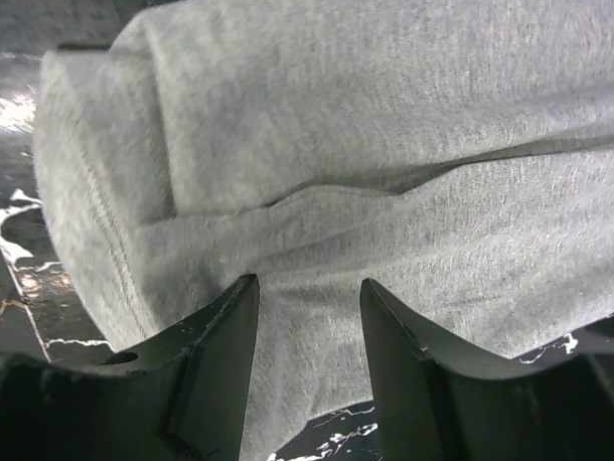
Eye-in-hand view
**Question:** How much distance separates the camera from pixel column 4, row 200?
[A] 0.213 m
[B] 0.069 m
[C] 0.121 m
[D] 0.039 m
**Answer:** [C] 0.121 m

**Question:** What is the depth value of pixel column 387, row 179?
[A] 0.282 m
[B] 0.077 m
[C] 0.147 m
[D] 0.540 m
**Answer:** [C] 0.147 m

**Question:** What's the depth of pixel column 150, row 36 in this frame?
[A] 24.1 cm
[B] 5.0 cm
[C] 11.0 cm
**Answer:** [C] 11.0 cm

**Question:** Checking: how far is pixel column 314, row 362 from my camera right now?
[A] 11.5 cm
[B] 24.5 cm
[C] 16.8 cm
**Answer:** [C] 16.8 cm

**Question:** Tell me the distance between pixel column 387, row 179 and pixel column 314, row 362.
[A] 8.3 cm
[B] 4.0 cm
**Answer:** [A] 8.3 cm

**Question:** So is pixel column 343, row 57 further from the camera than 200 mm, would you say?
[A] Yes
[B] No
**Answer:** [B] No

